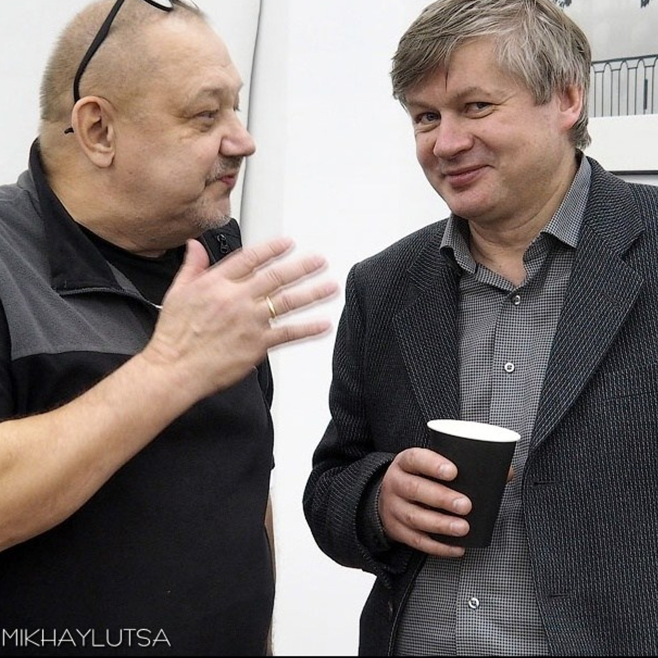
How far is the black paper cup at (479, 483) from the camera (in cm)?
135.4
